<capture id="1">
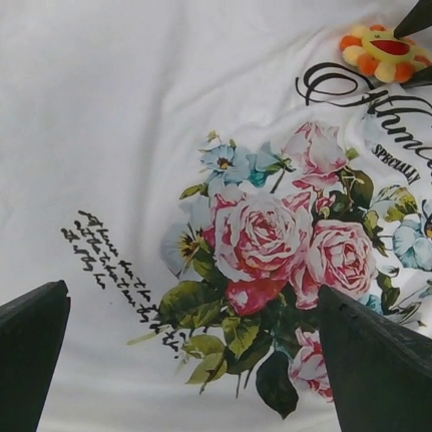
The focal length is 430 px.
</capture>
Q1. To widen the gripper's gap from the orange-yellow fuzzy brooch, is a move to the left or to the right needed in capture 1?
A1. left

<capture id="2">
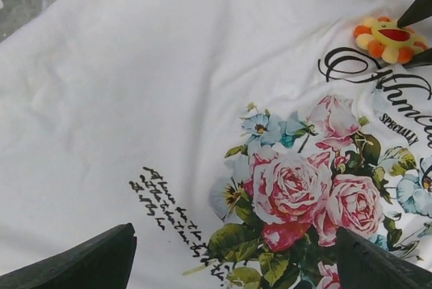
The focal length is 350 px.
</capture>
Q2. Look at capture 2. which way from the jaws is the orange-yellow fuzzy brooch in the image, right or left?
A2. right

